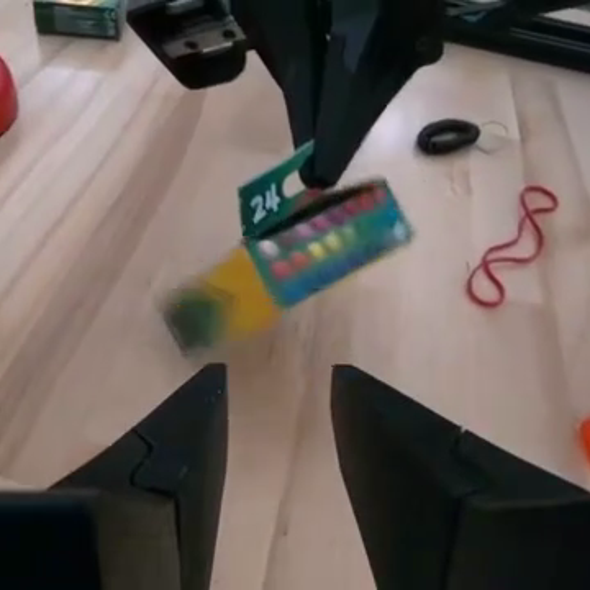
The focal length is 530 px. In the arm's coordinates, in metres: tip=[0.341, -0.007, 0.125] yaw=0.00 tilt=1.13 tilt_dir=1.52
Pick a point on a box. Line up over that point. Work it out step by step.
Box: pixel (297, 261)
Spot straight below the gripper: (231, 589)
Error right in the image ≈ 0.014 m
Error up in the image ≈ 0.072 m
Image right, in the arm's axes = (cos(yaw), sin(yaw)) = (cos(0.00), sin(0.00)) = (1.000, 0.000)
Image up, in the arm's axes = (-sin(yaw), cos(yaw)) = (0.000, 1.000)
Move = error right × image right + error up × image up = 0.014 × (1.000, 0.000) + 0.072 × (0.000, 1.000) = (0.014, 0.072) m
New position = tip + move = (0.341, -0.007) + (0.014, 0.072) = (0.355, 0.065) m
Length of the move = √(0.014² + 0.072²) = 0.073 m
Lined up before the move (within 0.02 m)? 0.073 ≥ 0.02, so no
